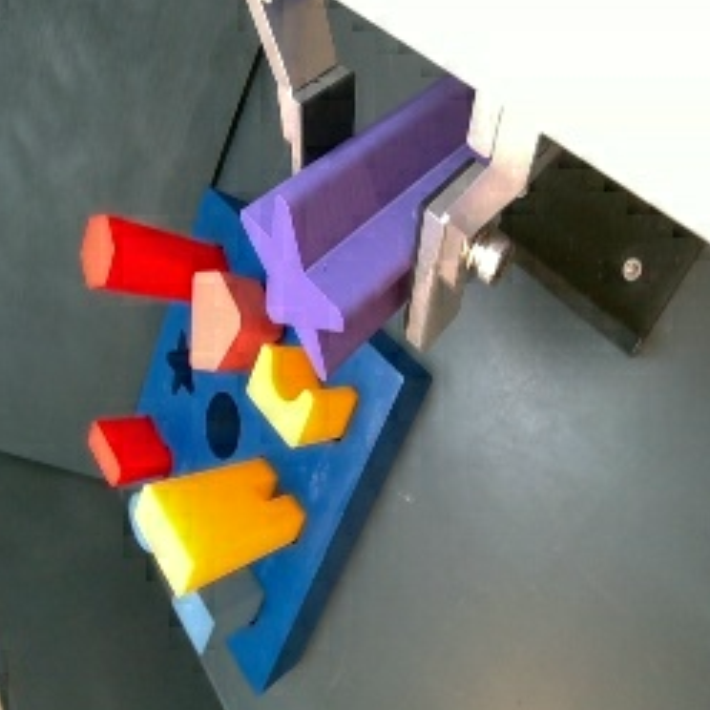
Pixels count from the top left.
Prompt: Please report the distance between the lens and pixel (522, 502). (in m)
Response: 0.299 m.

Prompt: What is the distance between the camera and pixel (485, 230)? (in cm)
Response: 10.9 cm.

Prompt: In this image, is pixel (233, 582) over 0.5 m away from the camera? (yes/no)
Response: No.

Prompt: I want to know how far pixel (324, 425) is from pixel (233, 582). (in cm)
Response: 13.0 cm.

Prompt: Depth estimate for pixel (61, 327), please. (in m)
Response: 0.466 m.

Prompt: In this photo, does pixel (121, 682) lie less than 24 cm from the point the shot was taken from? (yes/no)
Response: No.

